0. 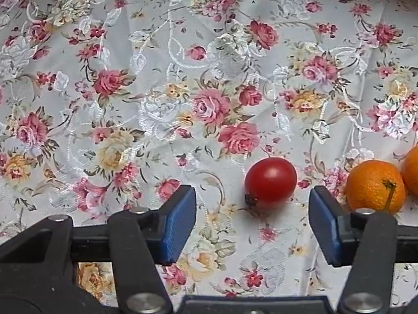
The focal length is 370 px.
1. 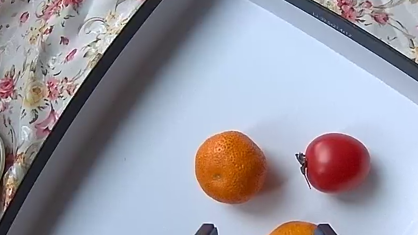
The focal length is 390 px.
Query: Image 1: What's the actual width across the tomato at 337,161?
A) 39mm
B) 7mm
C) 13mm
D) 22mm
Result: A
